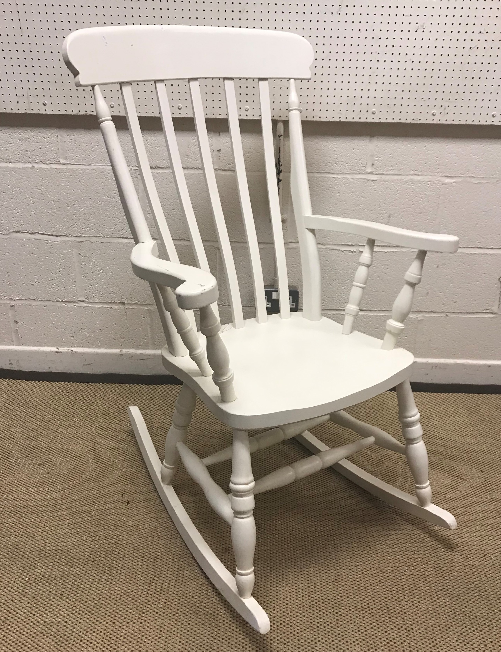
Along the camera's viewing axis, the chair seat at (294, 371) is 115 centimeters out.
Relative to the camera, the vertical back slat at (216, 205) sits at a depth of 129 centimeters.
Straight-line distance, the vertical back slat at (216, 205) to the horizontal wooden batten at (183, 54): 29 centimeters.
